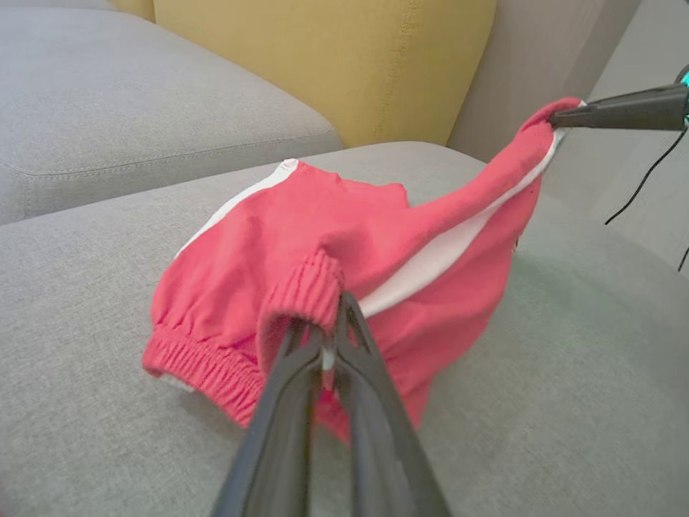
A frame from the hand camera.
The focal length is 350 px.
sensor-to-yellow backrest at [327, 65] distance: 72.7 centimeters
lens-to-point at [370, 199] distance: 33.6 centimeters
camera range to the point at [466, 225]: 16.9 centimeters
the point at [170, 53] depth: 75.5 centimeters
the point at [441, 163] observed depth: 53.8 centimeters
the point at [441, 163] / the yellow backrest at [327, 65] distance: 36.2 centimeters
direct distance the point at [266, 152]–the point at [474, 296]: 49.6 centimeters
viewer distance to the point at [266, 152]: 57.9 centimeters
